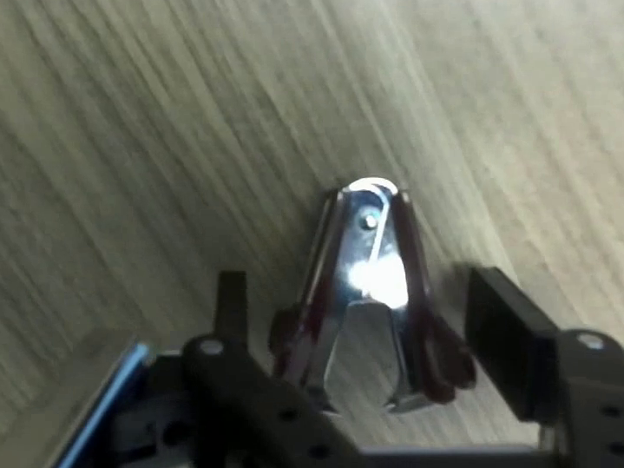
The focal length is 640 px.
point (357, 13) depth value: 165 millimetres.
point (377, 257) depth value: 173 millimetres.
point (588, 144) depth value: 178 millimetres.
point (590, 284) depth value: 191 millimetres.
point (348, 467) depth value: 83 millimetres.
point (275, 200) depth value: 179 millimetres.
